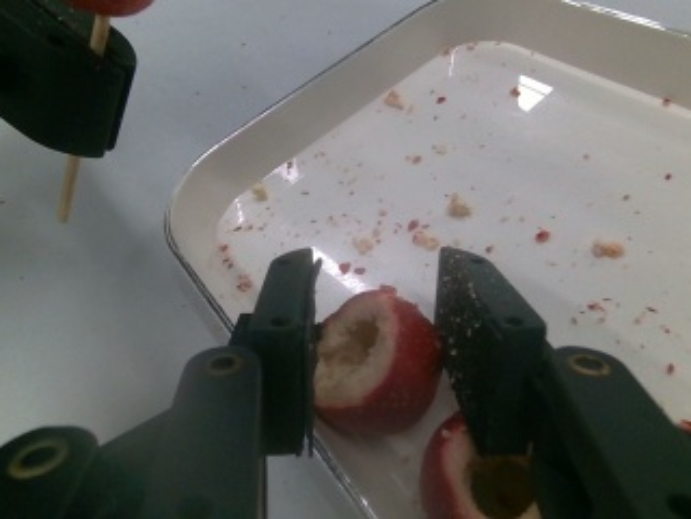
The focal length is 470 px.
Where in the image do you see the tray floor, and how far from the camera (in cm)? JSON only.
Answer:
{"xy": [568, 163], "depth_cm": 13.7}

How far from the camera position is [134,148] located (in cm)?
19.3

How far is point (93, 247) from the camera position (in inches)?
6.46

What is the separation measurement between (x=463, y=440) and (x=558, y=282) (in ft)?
0.18

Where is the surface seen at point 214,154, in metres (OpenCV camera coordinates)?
(-0.042, -0.034, 0.150)

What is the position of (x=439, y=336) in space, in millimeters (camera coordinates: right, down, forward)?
(18, 15, 90)

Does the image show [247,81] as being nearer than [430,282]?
No

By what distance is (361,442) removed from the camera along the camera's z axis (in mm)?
96

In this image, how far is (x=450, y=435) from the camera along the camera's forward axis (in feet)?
0.26

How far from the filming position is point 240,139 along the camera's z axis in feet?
0.50

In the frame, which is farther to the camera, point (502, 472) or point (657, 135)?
point (657, 135)

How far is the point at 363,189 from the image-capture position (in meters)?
0.15

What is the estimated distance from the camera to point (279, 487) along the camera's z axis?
10.6 cm

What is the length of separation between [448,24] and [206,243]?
4.76 inches

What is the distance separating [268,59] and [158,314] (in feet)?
0.42

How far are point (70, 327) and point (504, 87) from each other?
16.3 cm

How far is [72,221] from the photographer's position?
0.17m

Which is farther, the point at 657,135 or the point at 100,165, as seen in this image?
the point at 100,165
